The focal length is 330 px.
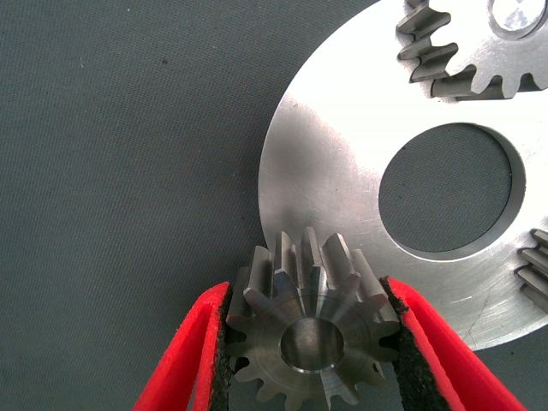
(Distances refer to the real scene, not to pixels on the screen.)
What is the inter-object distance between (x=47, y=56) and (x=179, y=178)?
59 mm

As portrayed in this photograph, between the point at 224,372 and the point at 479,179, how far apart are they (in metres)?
0.10

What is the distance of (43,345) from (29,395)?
0.03 meters

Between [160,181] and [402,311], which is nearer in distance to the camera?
[402,311]

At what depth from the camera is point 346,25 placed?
0.10 m

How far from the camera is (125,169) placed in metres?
0.12

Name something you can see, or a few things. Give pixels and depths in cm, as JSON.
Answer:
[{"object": "planetary gear", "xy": [312, 342], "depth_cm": 8.0}, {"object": "carrier pin", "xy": [518, 13], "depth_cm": 7.3}, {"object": "round metal plate", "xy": [333, 163], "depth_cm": 11.0}]

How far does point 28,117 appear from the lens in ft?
0.38

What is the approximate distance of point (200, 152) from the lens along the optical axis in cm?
11.7

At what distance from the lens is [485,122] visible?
103 millimetres

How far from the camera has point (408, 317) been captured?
0.08 metres

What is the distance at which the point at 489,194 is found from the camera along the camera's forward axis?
0.382 feet

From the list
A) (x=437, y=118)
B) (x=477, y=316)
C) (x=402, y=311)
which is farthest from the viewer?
(x=477, y=316)

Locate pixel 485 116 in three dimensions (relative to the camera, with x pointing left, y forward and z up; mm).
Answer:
(-66, 103, 30)

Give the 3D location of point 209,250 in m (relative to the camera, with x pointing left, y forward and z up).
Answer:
(0.026, 0.128, -0.015)

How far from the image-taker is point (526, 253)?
11.2 centimetres

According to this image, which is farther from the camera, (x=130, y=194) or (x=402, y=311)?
(x=130, y=194)

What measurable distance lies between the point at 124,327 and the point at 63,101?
0.302 feet
